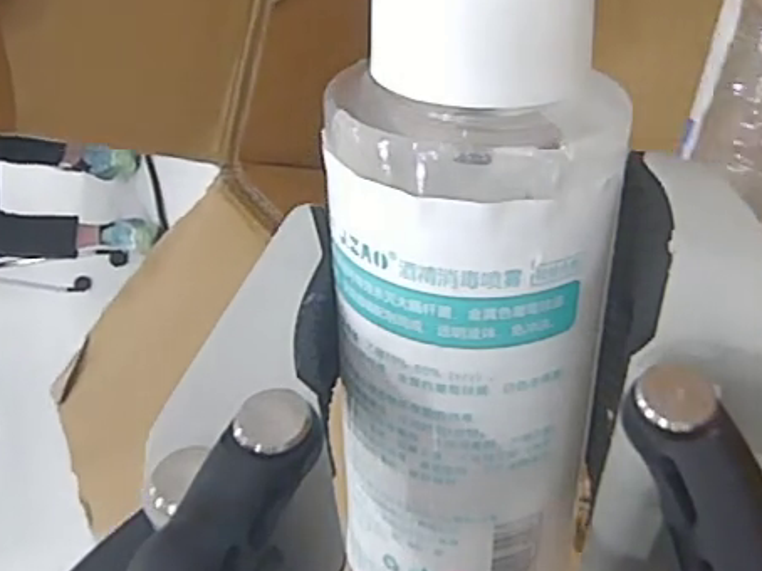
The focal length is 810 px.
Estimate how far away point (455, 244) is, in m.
0.096
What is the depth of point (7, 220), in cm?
229.8
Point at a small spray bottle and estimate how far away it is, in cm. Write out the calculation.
Location: (479, 143)
Edge pixels: (326, 127), (628, 142)
Size in the image = √((628 − 326)² + (142 − 127)²) = 302 px
Physical size ≈ 3.8 cm
Distance = focal length × physical size ÷ size in the image = 810 × 3.8 ÷ 302 = 10.2 cm
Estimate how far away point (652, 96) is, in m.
0.357
